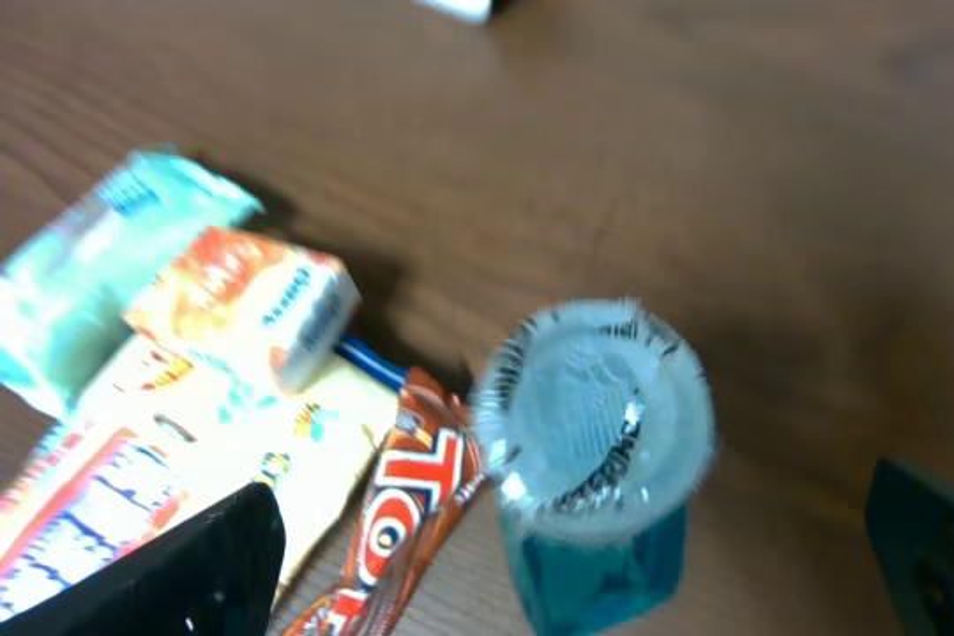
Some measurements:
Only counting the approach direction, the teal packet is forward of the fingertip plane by 15.3 centimeters.
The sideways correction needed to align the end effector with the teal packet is 20.6 centimeters to the left.
